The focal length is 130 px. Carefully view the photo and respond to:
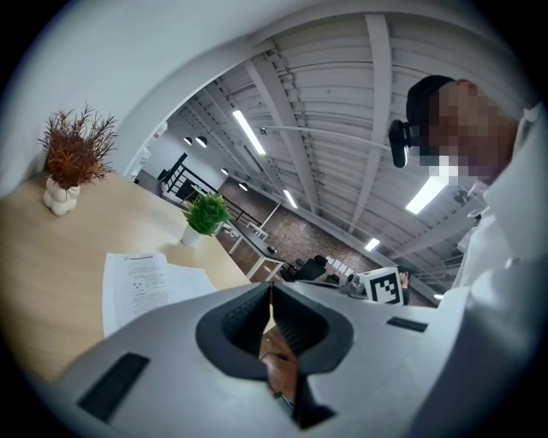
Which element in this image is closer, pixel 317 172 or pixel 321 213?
pixel 317 172

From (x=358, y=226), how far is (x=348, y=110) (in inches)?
129.84

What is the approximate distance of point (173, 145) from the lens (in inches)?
157.85

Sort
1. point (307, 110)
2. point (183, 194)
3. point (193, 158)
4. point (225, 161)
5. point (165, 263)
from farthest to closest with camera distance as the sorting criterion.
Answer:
point (225, 161)
point (193, 158)
point (183, 194)
point (307, 110)
point (165, 263)

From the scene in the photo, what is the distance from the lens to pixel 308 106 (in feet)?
5.533

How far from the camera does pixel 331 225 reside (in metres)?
4.484

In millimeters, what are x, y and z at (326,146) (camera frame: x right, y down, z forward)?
(1052, -1440, 2258)

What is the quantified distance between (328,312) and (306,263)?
2769 millimetres

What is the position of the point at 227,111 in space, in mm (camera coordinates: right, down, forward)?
(-1213, -2845, 2721)

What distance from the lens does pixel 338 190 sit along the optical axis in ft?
10.440

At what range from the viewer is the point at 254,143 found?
2.641m

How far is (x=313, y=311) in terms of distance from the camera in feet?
0.201

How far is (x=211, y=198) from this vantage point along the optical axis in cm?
52.5

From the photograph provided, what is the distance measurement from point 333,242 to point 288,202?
225.5 cm

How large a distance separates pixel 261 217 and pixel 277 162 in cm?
210.4

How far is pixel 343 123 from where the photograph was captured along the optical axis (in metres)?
1.584

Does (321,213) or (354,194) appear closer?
(354,194)

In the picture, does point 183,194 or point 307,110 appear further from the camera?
point 183,194

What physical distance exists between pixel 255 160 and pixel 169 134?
3.725 metres

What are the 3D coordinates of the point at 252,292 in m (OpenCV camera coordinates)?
(-0.015, 0.053, 0.085)

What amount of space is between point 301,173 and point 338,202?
1.505 m

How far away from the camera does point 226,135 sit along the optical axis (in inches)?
172.41

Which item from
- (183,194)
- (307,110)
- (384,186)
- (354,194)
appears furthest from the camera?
(183,194)

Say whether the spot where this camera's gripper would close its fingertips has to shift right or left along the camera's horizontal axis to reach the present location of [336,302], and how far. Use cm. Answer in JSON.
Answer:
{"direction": "right", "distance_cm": 3.1}

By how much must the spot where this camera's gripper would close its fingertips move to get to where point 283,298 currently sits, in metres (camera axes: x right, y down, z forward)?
(0.000, 0.005, -0.023)

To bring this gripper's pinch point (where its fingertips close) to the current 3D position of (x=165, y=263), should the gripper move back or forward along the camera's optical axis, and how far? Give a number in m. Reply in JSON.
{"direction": "forward", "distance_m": 0.187}

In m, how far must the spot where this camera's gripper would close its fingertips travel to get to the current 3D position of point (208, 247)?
0.722
